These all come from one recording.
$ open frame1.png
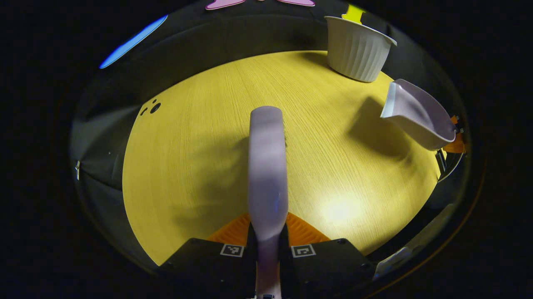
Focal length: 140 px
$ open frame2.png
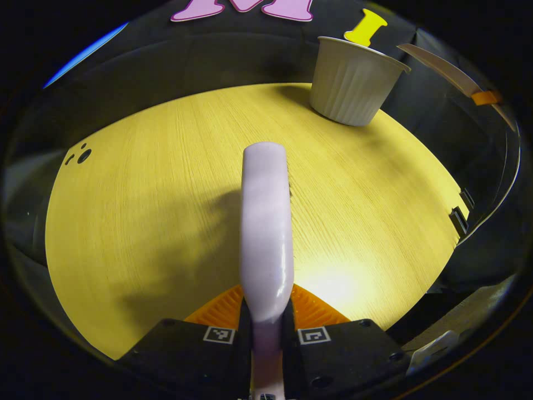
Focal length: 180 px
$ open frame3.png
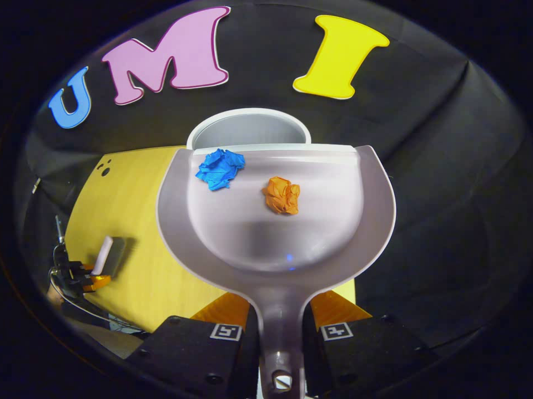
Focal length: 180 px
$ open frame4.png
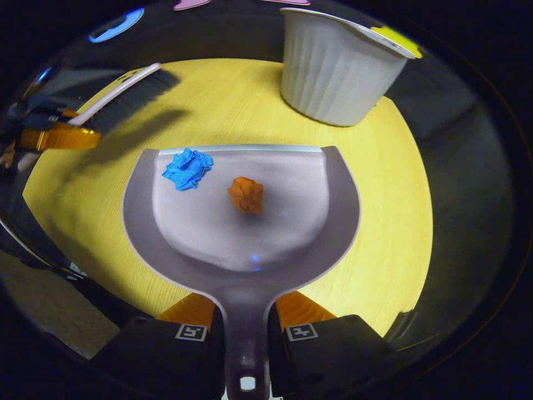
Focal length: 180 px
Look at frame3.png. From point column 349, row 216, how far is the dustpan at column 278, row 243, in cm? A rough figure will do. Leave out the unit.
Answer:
8
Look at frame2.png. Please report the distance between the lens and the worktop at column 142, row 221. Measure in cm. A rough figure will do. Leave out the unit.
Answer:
20
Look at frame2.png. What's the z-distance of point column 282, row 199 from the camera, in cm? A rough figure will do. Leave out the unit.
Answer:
12
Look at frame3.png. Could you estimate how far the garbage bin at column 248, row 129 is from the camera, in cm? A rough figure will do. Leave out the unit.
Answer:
39
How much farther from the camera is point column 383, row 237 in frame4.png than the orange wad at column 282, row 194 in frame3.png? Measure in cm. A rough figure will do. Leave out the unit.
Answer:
5
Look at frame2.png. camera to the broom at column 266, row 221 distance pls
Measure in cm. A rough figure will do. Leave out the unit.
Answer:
11
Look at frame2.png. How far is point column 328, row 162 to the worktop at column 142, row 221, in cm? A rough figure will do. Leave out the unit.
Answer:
31
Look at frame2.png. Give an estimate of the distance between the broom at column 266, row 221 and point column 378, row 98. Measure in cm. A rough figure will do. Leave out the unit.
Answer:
41
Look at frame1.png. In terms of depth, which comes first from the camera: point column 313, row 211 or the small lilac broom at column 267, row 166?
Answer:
small lilac broom at column 267, row 166
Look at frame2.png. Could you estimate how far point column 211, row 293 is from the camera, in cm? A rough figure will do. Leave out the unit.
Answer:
16
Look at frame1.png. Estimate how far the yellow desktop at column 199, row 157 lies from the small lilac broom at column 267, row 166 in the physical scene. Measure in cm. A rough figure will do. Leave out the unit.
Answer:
15
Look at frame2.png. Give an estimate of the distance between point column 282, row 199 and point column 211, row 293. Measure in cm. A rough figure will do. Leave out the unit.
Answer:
14
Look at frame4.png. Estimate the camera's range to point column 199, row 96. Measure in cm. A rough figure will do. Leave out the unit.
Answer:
30
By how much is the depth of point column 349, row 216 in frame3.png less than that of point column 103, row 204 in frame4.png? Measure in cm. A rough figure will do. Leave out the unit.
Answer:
4
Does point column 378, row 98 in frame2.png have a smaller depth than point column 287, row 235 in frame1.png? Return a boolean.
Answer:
False
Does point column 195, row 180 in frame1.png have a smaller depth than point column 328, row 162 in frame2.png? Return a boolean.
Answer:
True
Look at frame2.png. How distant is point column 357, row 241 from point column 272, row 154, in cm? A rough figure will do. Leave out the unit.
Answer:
18
